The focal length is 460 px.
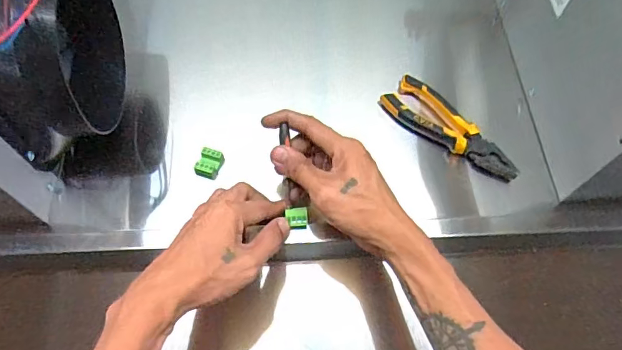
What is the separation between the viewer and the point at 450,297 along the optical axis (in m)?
0.354

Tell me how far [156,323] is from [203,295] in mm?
39

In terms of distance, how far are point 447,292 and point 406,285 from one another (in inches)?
1.40

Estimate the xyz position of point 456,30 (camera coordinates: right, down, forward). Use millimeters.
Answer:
(233, -231, 746)

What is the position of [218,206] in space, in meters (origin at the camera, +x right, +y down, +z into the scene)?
(-0.076, 0.026, 0.382)

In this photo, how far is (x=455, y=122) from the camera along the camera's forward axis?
50.1cm

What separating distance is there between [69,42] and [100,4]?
0.052 meters

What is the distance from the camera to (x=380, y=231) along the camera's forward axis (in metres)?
0.382

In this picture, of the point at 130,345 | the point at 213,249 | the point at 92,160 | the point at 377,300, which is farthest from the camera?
the point at 377,300

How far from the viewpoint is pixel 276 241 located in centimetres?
40.6

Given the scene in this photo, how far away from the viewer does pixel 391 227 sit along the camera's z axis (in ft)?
1.240

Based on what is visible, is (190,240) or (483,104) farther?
(483,104)

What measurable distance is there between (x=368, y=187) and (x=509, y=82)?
0.994 feet

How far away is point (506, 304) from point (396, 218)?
0.391m

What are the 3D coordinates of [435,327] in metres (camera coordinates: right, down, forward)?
(0.097, 0.118, 0.360)

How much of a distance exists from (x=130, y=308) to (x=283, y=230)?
14.7 centimetres

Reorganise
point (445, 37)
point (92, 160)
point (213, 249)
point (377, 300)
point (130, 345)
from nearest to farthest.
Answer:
point (130, 345) → point (213, 249) → point (92, 160) → point (377, 300) → point (445, 37)

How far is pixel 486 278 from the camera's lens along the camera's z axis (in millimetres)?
696

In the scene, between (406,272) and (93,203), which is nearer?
(406,272)

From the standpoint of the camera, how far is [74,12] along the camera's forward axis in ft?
1.447

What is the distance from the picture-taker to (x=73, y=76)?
45.8 cm

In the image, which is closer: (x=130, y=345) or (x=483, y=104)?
(x=130, y=345)

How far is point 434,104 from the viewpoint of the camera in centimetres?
52.0
